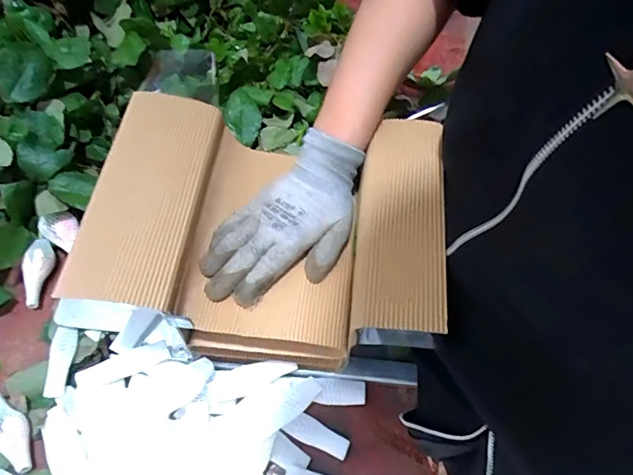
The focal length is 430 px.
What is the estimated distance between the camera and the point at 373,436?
1.420ft

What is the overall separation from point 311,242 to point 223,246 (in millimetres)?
79

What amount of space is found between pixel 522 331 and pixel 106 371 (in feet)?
1.273

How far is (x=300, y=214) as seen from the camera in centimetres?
38.4

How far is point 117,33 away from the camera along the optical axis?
2.014ft

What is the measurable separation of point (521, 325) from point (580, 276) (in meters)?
0.052

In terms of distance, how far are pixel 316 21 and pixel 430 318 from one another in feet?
1.536

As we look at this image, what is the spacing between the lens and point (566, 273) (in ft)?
0.973

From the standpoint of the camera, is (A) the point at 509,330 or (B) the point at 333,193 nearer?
(A) the point at 509,330

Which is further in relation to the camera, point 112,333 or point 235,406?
point 112,333

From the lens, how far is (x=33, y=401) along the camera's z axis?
0.443 meters

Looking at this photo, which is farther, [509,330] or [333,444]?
[333,444]

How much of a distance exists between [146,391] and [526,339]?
1.170ft

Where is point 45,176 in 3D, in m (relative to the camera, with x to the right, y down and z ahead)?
(-0.321, -0.072, 0.506)

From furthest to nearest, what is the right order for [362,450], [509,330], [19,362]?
[19,362] > [362,450] > [509,330]

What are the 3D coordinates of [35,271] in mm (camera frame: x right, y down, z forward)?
(-324, 40, 491)

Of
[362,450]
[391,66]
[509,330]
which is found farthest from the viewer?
[362,450]

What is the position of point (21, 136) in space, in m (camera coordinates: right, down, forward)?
(-0.340, -0.117, 0.492)

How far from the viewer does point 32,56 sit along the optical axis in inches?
20.23

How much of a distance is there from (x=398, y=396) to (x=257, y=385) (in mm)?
151

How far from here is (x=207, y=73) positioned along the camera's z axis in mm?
679

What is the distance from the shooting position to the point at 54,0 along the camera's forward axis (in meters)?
0.646

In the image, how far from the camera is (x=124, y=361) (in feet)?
1.442
